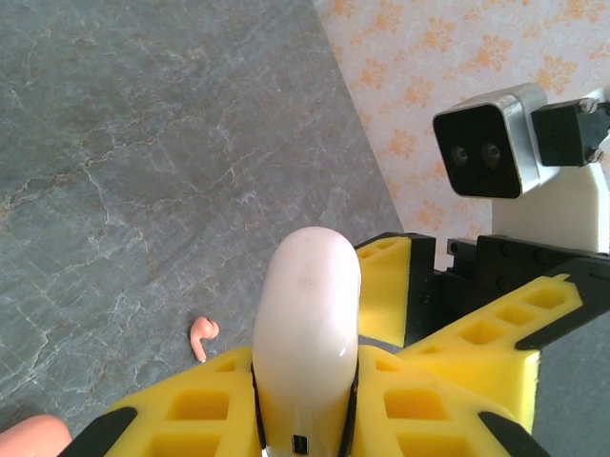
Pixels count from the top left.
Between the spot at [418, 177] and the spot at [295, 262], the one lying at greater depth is the spot at [418, 177].
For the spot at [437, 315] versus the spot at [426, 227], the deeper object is the spot at [426, 227].
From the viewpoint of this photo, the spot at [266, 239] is 378 millimetres away.
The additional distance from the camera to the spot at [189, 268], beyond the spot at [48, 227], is 70 millimetres.
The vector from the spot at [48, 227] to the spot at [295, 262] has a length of 215 millimetres.
